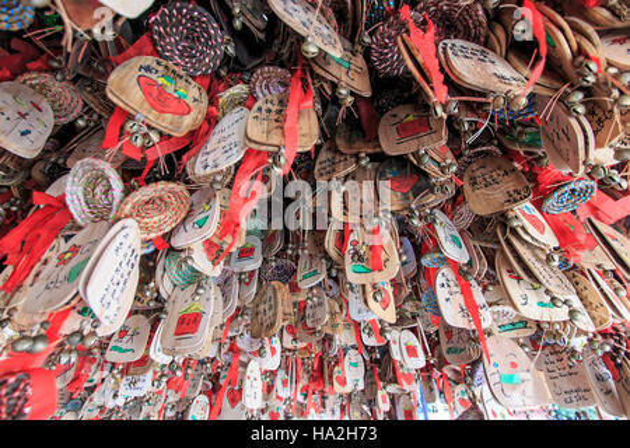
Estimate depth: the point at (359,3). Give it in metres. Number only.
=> 0.337
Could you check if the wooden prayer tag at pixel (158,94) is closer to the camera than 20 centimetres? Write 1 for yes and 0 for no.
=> 0
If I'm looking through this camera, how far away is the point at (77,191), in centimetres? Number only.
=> 31.6
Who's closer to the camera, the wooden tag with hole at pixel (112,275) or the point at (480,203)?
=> wooden tag with hole at pixel (112,275)
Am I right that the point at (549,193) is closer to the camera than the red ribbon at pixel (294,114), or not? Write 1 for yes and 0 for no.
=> 0
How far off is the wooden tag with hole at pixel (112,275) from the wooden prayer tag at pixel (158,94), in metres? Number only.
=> 0.161
